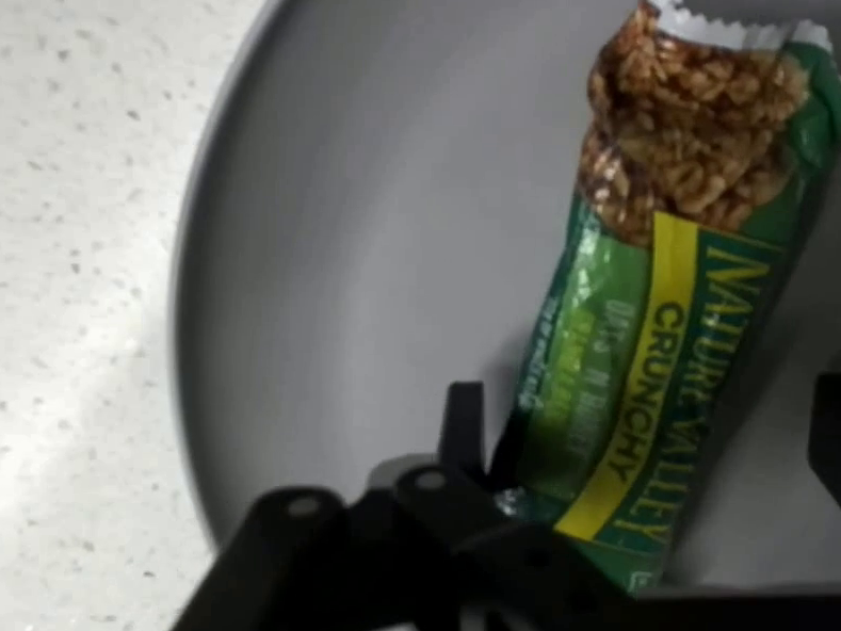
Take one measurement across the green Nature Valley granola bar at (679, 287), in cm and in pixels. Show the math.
True size ≈ 3.9 cm
Opposite edges: (566, 238), (760, 323)
Apparent size = √((760 - 566)² + (323 - 238)²) = 212 px
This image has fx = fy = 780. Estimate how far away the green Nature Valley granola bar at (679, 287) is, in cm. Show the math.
Depth = focal length · true size / apparent size = 780 · 3.9 / 212 = 14.3 cm
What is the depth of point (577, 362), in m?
0.144
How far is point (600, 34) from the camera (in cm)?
15.3
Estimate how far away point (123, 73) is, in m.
0.165
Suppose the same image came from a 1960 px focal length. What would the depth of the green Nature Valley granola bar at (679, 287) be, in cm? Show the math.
Depth = focal length · true size / apparent size = 1960 · 3.9 / 212 = 36.1 cm
